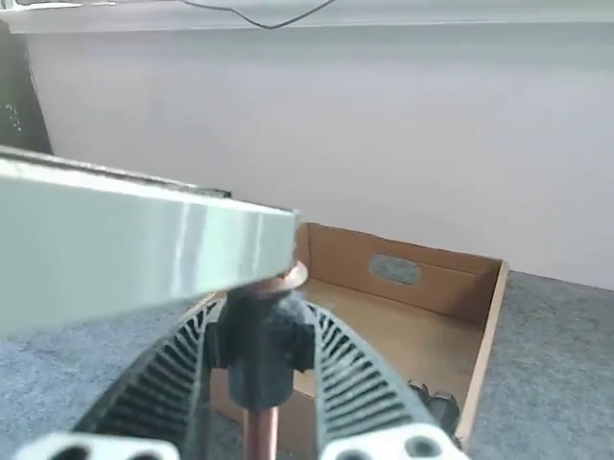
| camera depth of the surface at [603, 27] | 33.9 cm. |
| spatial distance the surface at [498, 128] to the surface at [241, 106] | 29.0 cm. |
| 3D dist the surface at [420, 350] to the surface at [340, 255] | 11.8 cm. |
